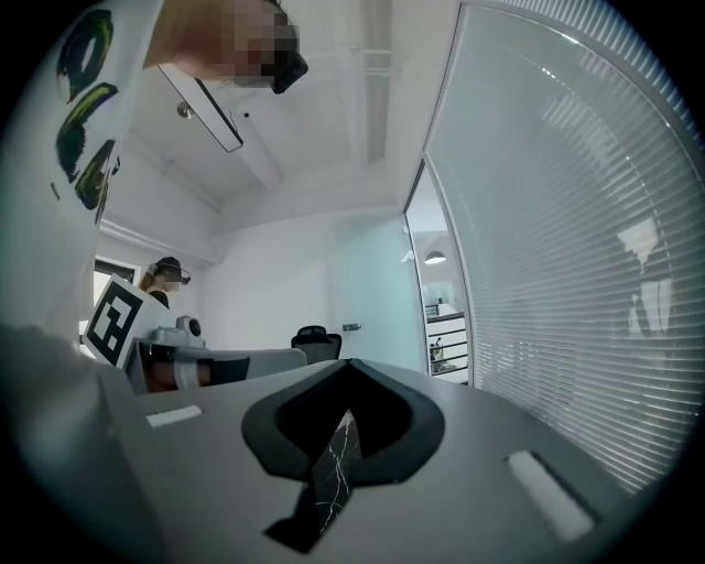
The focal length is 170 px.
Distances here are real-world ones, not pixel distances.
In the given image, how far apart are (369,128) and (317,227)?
1.606 meters

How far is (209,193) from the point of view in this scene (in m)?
2.211

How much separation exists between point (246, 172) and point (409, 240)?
2.668 metres

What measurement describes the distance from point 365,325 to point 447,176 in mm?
1578

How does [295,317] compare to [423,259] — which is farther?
[423,259]

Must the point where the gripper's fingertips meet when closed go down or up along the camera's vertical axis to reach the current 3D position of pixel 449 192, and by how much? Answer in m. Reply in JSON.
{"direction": "up", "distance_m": 0.619}

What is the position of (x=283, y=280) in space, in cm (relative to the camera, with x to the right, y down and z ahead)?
(-84.7, 3.4, 199.1)

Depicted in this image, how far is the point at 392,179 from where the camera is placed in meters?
2.083

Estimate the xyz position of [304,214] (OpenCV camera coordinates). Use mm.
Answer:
(-646, -877, 2167)

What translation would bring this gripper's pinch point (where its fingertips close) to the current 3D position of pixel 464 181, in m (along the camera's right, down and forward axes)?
(0.654, -0.606, 0.659)

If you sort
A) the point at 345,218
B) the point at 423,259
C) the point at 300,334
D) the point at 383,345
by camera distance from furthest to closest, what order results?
the point at 423,259
the point at 345,218
the point at 383,345
the point at 300,334

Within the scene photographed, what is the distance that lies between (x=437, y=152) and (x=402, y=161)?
75.7 centimetres

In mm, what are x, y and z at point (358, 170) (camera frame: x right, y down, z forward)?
(111, -1664, 2308)

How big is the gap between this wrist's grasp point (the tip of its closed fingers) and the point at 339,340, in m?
1.522

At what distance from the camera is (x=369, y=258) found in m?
1.953

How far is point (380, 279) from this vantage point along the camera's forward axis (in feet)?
6.227

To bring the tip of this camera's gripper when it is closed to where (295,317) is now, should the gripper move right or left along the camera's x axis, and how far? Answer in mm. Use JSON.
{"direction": "left", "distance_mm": 654}

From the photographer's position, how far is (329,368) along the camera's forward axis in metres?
0.096

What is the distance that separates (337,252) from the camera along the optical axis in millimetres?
1996

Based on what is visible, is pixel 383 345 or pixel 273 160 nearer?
pixel 383 345

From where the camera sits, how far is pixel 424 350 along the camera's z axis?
171.7cm

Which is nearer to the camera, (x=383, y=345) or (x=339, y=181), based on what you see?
(x=383, y=345)

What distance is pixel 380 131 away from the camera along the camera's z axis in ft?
6.284

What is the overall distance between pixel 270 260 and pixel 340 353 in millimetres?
1462

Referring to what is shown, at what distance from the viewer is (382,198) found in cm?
214.0

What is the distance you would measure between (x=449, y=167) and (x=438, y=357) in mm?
2160

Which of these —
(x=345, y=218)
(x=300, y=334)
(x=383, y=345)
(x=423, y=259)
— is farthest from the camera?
(x=423, y=259)
